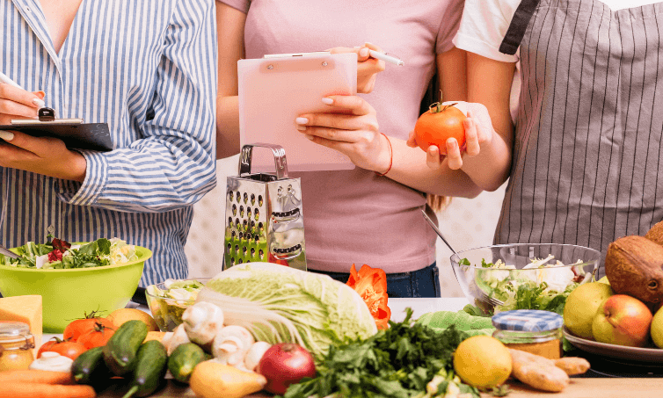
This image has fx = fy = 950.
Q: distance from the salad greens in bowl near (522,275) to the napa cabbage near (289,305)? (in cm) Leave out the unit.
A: 40
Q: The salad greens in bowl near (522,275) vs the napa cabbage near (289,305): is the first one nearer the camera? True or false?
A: false
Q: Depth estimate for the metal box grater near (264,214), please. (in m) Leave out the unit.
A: 1.45
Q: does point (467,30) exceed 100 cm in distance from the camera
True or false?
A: true
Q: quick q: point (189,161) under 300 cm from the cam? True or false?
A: true
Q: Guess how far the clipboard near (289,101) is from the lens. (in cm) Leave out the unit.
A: 170
